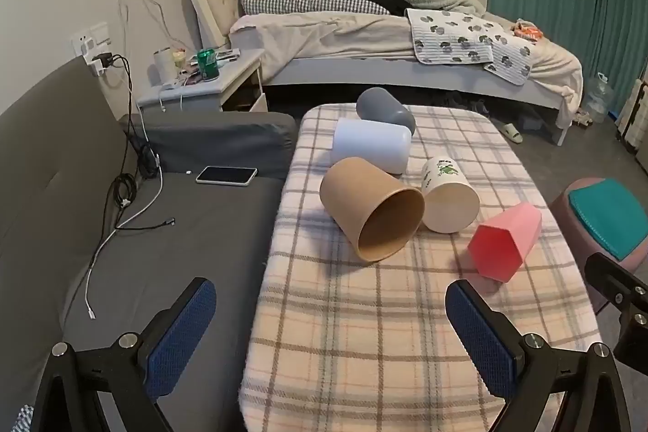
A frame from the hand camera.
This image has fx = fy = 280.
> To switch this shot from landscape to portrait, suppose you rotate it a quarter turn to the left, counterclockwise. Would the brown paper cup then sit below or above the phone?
above
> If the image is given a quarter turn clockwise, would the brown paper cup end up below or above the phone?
below
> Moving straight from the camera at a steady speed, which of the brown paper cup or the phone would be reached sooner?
the brown paper cup
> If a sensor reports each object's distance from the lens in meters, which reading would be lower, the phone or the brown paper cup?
the brown paper cup
